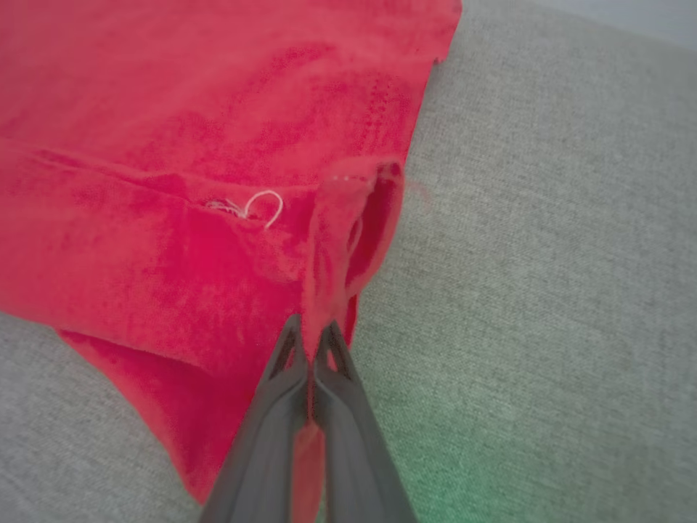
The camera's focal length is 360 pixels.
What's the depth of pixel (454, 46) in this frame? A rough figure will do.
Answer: I'd say 19 centimeters.
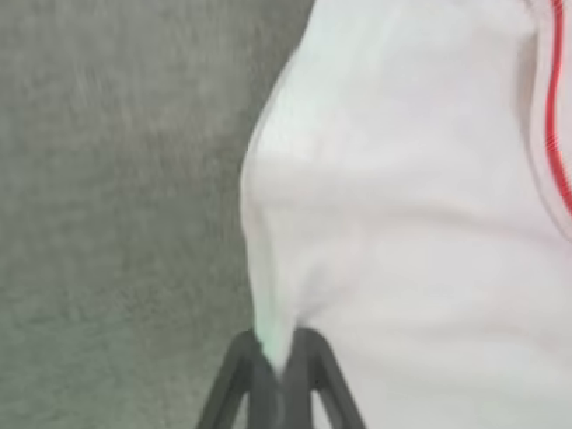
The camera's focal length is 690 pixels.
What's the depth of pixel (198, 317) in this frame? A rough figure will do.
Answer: I'd say 16 centimeters.
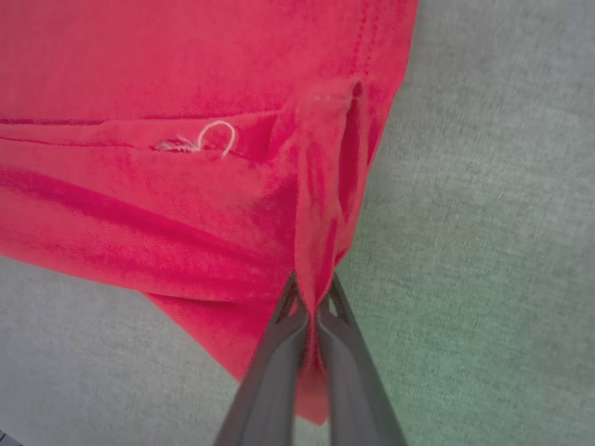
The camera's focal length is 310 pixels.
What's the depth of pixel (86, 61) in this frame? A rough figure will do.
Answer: I'd say 15 centimeters.
